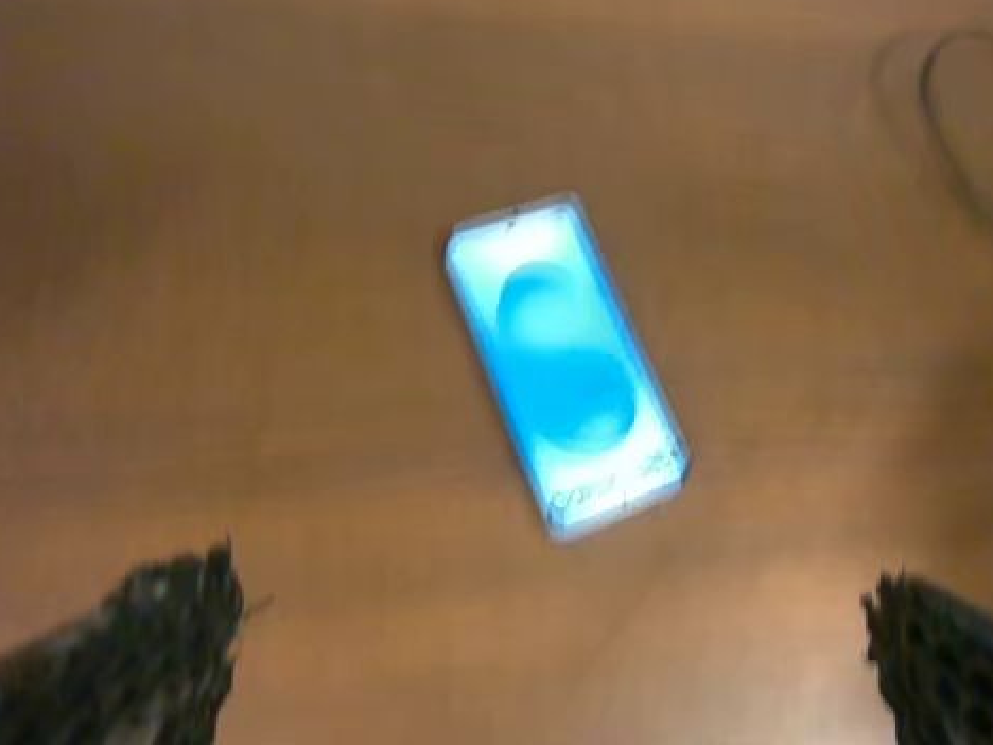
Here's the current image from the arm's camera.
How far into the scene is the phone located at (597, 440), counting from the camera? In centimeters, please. 33.5cm
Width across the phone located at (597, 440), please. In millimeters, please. 78mm
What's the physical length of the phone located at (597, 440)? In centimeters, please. 16.9cm
